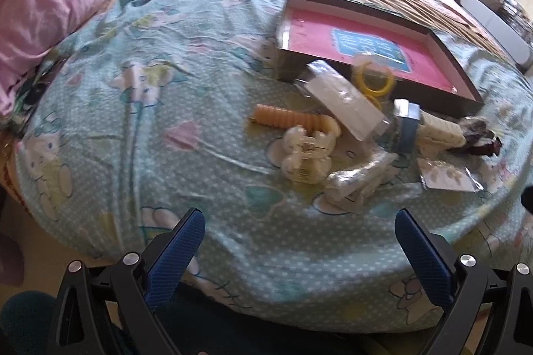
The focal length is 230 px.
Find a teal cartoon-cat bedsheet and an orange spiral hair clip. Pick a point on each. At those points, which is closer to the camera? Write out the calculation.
Teal cartoon-cat bedsheet: pixel (138, 134), depth ≈ 17.4 cm
Orange spiral hair clip: pixel (268, 115), depth ≈ 19.7 cm
Depths: 17.4 < 19.7
Answer: teal cartoon-cat bedsheet
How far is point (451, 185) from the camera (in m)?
0.18
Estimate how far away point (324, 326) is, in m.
0.15
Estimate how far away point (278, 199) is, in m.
0.17
